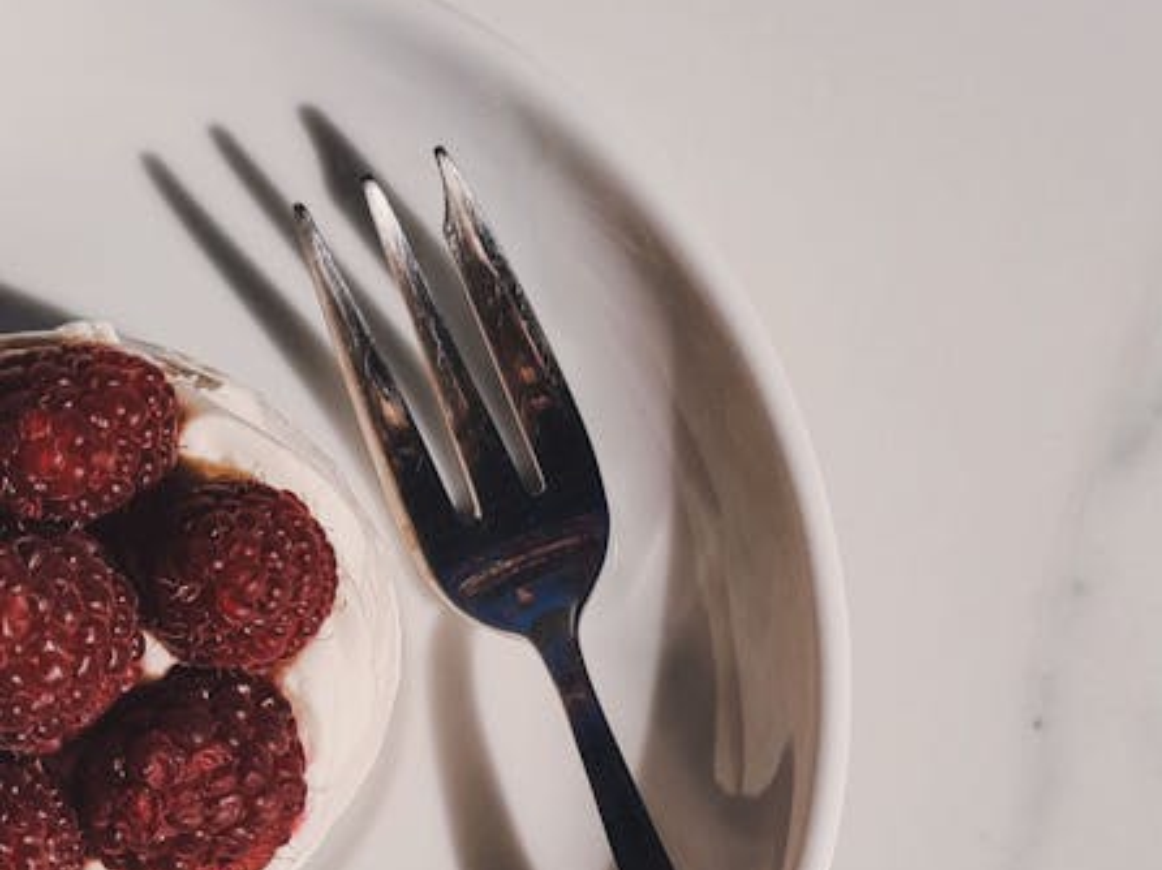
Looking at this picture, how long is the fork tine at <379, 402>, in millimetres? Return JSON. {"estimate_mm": 41}
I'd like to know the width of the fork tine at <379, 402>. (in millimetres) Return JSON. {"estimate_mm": 5}
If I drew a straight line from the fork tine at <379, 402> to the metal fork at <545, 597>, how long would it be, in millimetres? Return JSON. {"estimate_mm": 28}
